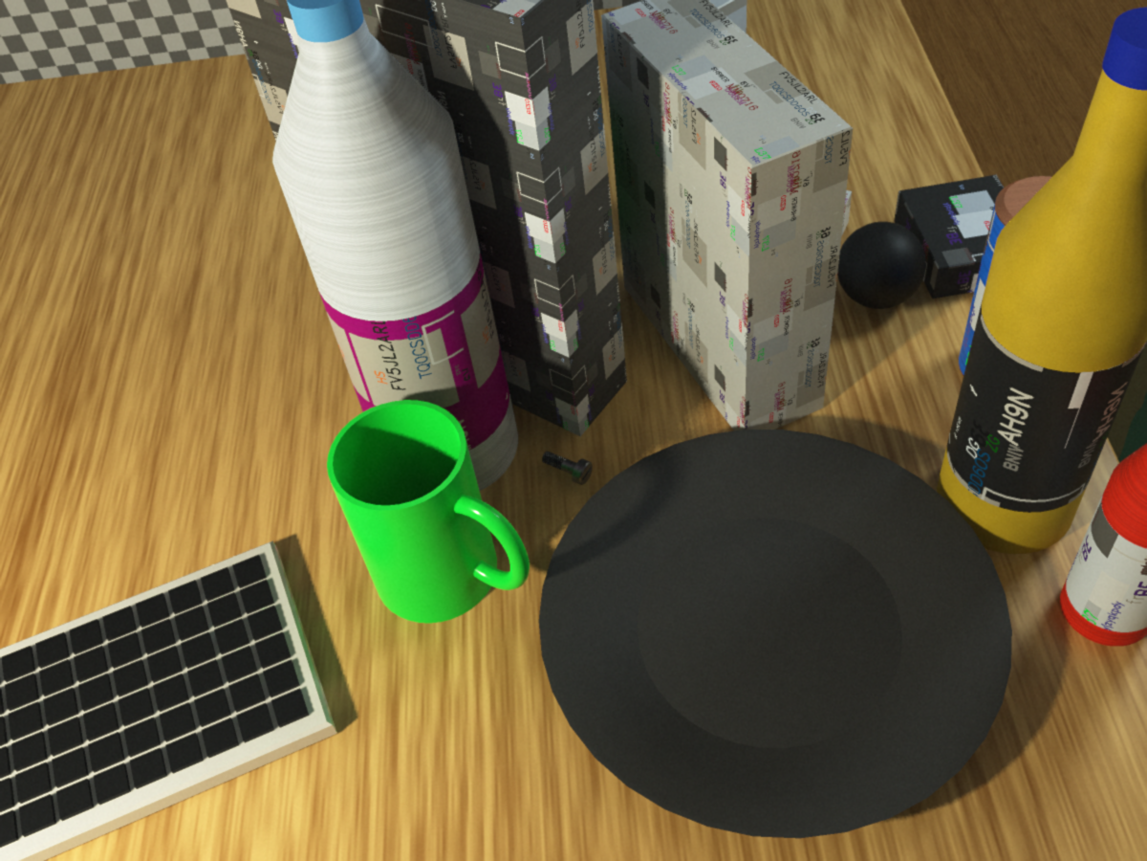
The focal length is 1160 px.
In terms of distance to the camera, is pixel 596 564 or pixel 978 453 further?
pixel 596 564

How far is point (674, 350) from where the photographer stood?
763 mm

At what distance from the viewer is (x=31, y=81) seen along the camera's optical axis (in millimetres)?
1058

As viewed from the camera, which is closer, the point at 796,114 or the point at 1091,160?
the point at 1091,160

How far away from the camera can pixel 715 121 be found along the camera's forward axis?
1.888 feet

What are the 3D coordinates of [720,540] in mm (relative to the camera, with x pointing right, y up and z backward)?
(84, -63, -664)

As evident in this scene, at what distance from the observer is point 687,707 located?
600 mm

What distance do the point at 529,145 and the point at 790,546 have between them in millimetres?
268

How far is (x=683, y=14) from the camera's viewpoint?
64.0cm

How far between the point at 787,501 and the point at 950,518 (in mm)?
91

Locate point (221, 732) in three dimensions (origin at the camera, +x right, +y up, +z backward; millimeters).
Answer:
(-183, -157, -602)

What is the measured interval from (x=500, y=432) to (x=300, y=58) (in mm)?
256

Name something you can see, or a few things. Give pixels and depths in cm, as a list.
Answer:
- mug (428,533): 58.9 cm
- bolt (570,467): 69.9 cm

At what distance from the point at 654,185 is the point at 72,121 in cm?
60.1

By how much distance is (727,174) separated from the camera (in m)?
0.578

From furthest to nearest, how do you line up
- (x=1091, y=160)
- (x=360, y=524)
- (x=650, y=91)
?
1. (x=650, y=91)
2. (x=360, y=524)
3. (x=1091, y=160)

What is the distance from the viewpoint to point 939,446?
69.6cm

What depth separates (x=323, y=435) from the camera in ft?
2.457
